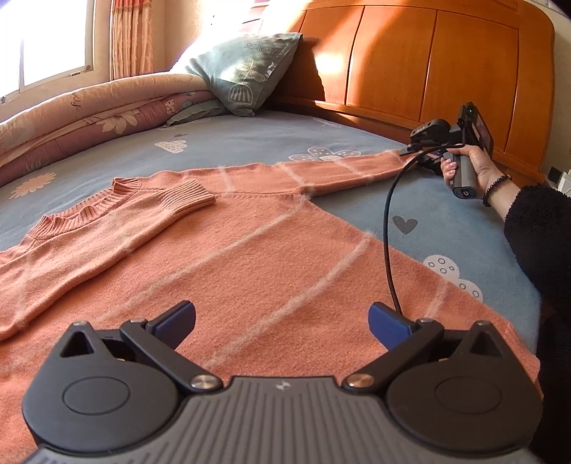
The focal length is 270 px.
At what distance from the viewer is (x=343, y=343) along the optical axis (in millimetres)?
174

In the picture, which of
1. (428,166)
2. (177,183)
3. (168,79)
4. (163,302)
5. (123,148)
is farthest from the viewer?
(168,79)

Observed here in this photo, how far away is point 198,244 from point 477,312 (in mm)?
277

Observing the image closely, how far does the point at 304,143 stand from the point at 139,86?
2.036 feet

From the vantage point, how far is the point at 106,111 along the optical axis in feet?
2.15

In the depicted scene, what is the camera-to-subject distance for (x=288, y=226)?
0.28 metres

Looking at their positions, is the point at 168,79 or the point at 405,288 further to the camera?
the point at 168,79

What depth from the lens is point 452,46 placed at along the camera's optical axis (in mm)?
460

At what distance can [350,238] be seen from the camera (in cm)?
27.2

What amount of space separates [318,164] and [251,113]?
525mm

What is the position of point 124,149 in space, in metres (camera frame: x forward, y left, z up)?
(0.579, 0.415, 0.241)

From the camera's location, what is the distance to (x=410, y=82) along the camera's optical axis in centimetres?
58.8

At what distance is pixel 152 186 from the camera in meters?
0.36

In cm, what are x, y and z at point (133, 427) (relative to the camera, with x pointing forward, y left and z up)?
(3.9, 3.1, -3.9)

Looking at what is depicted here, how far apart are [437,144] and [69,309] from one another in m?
0.56

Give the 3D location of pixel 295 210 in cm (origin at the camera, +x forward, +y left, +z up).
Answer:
(30.6, -1.4, 3.5)

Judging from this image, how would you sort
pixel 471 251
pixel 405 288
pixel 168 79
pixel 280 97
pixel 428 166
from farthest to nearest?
pixel 280 97 → pixel 168 79 → pixel 428 166 → pixel 471 251 → pixel 405 288

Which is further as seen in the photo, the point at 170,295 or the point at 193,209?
the point at 193,209

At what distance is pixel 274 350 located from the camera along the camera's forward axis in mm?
168

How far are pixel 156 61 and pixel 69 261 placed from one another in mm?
2364

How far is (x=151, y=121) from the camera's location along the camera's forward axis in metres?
0.78

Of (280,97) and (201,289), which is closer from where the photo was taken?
(201,289)

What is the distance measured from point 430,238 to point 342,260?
135mm
